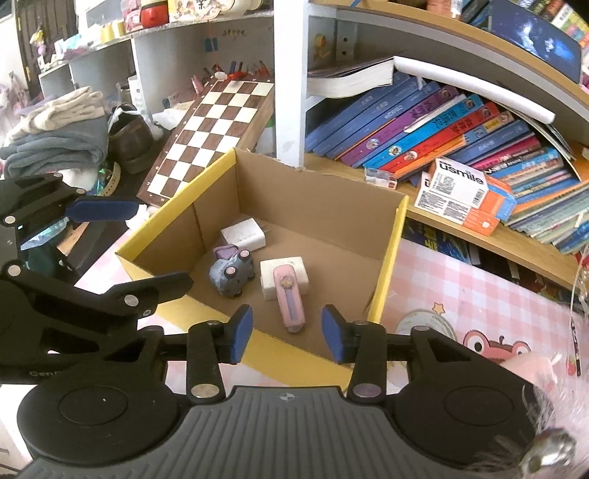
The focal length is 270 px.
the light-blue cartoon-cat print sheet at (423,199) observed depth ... not in the image
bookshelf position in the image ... (405,206)
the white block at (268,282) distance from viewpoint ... 31.2 centimeters
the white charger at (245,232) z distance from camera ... 37.0 centimeters
